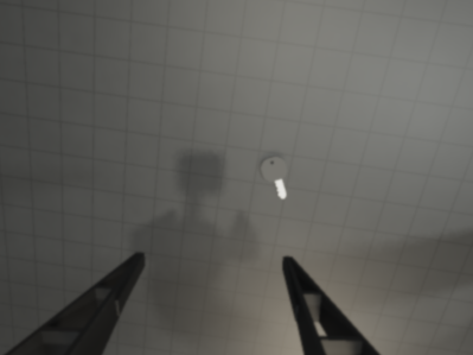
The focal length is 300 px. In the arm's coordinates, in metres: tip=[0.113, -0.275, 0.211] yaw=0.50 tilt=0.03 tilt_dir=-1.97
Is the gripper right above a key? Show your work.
Key: at (275, 172)
Where the gripper would land: (230, 159)
Offset right in the image ≈ 0.049 m
Offset up in the image ≈ -0.012 m
Image right, in the arm's axes = (cos(yaw), sin(yaw)) = (cos(0.50), sin(0.50)) = (0.878, 0.479)
Image up, in the arm's axes = (-sin(yaw), cos(yaw)) = (-0.479, 0.878)
Move = offset right · image right + offset up · image up = 0.049 · (0.878, 0.479) + (-0.012) · (-0.479, 0.878) = (0.049, 0.013) m
Target = tip + move = (0.113, -0.275) + (0.049, 0.013) = (0.162, -0.262) m
Length of the move = √(0.049² + 0.013²) = 0.051 m
Lined up (within 0.02 m)? 0.051 ≥ 0.02, so no
